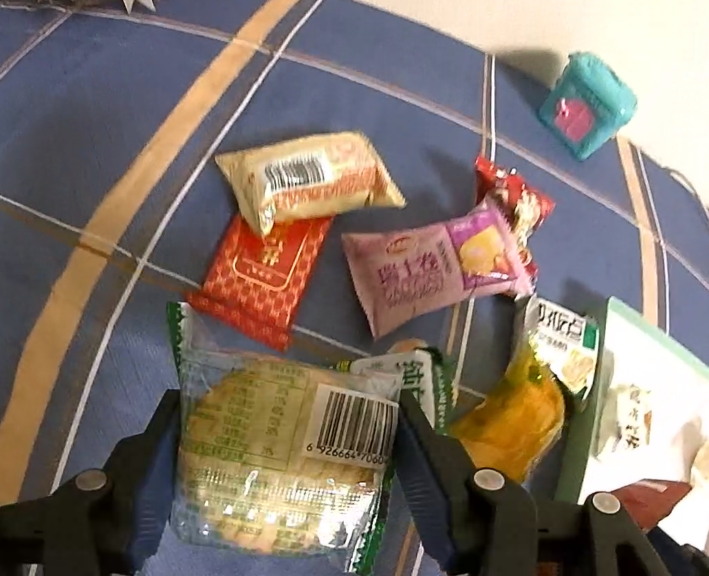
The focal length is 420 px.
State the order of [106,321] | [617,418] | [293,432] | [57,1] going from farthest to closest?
[57,1], [617,418], [106,321], [293,432]

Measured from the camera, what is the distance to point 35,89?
0.774ft

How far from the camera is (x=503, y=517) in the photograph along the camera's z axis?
67mm

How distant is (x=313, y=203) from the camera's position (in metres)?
0.227

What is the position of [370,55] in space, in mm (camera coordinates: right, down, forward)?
(21, -211, 345)

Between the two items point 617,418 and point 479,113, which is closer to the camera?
point 617,418

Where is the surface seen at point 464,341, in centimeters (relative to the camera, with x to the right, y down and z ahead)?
(6.7, 3.2, 24.9)

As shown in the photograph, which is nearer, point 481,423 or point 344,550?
point 344,550

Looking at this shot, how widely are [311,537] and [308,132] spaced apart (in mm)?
256

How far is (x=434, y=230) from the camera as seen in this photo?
226 mm

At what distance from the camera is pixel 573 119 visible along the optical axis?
35.2 centimetres

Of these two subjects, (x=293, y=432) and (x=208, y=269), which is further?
(x=208, y=269)

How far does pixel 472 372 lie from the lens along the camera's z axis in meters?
0.242

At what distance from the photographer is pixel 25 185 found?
0.205 m

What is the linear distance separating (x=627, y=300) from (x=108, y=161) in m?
0.416

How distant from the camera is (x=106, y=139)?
0.235m

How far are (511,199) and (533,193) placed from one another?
0.86 inches

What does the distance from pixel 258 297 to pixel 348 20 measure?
318 millimetres

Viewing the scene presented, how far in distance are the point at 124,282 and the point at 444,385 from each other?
17.0 centimetres

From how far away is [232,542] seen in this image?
8.8cm

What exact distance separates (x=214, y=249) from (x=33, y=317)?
111mm

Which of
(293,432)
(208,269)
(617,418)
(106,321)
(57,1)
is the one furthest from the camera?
(57,1)

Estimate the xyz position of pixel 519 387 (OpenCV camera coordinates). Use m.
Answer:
(0.090, 0.052, 0.212)
